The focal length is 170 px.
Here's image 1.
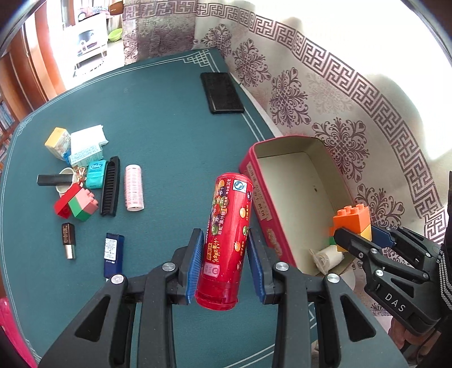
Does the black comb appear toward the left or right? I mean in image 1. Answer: left
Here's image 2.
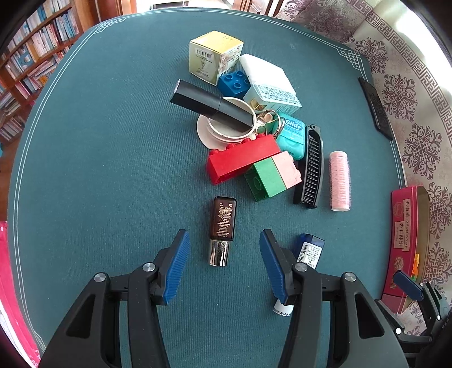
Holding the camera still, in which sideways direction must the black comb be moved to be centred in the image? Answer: left
